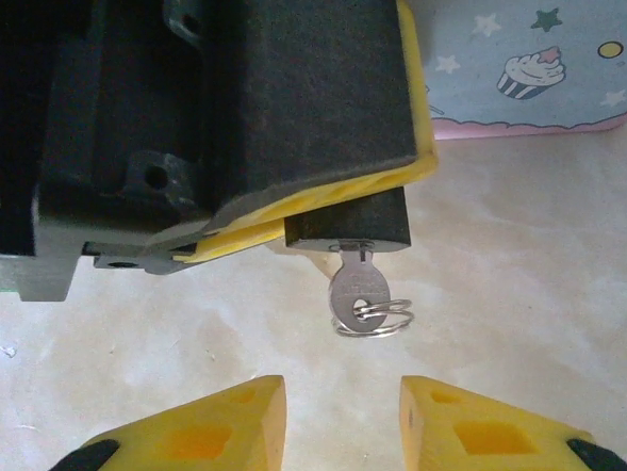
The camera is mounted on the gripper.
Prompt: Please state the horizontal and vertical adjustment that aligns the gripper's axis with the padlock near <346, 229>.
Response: right: 0.1 centimeters; up: 3.0 centimeters

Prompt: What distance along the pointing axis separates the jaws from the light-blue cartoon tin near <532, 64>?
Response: 4.7 centimeters

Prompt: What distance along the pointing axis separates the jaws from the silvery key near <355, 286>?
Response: 2.5 centimeters

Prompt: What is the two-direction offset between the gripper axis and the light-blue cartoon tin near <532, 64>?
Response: right: 4.9 centimeters; up: 6.6 centimeters

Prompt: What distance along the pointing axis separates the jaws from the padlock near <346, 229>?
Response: 2.4 centimeters

